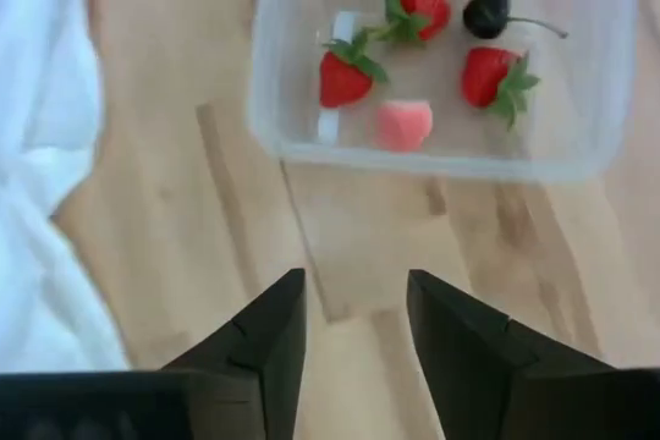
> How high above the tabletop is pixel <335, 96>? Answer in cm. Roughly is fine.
2cm.
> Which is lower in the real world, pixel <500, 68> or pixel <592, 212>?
Pixel <592, 212>.
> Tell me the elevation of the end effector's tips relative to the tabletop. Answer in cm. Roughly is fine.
13cm.
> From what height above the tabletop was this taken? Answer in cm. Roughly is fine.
24cm.
